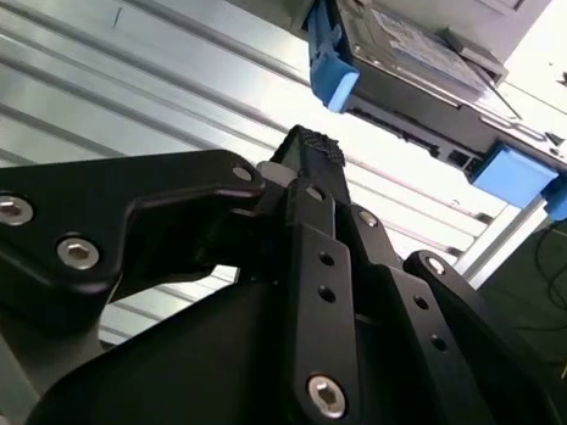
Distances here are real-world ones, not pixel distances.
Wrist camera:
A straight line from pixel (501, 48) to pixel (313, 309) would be 0.292 metres long.
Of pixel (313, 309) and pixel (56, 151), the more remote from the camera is pixel (56, 151).
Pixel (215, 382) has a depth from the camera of 0.068 metres.
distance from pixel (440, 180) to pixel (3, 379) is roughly 0.354 metres
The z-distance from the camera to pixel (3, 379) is 0.065 metres.
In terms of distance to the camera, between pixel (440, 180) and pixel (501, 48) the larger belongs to pixel (440, 180).
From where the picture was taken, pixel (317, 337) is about 0.073 metres away.
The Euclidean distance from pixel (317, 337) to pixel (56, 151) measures 0.358 metres.
